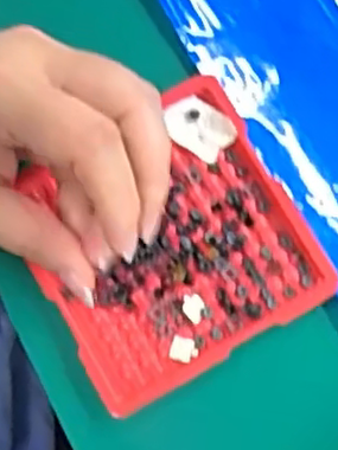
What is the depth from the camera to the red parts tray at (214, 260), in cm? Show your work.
Edges: (62, 318), (284, 188)
True size across the view: about 9.9 cm
Size in pixels = sqrt((284 - 62)^2 + (318 - 188)^2) = 257 px
Focal length: about 800 px
Depth = focal length * true size / size in pixels = 800 * 9.9 / 257 = 30.8 cm
